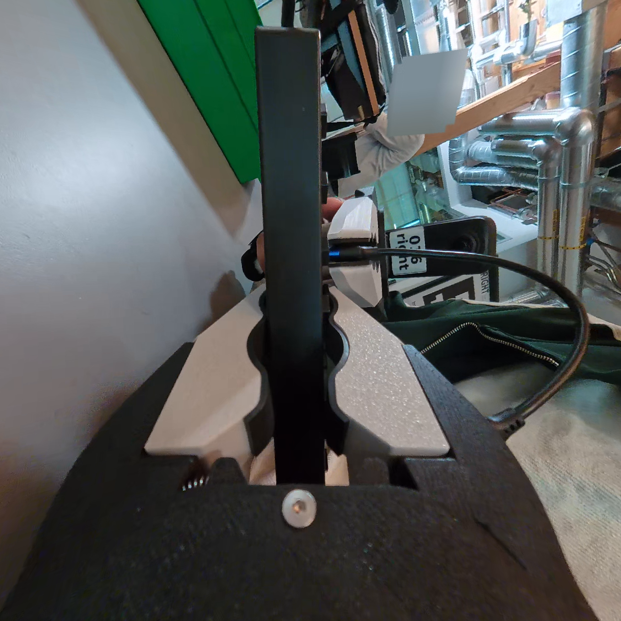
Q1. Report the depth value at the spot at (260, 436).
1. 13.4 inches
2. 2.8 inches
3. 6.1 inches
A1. 2. 2.8 inches

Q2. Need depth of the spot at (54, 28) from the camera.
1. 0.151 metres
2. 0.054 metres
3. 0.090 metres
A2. 1. 0.151 metres

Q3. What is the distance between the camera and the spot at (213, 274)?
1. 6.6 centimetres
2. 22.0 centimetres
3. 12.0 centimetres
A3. 2. 22.0 centimetres

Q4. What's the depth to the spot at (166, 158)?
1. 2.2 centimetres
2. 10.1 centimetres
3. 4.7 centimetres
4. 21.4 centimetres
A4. 4. 21.4 centimetres

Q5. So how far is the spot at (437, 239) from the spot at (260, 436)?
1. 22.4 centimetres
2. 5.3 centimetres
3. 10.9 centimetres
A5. 1. 22.4 centimetres

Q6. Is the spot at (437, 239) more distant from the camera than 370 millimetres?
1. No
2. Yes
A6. 1. No

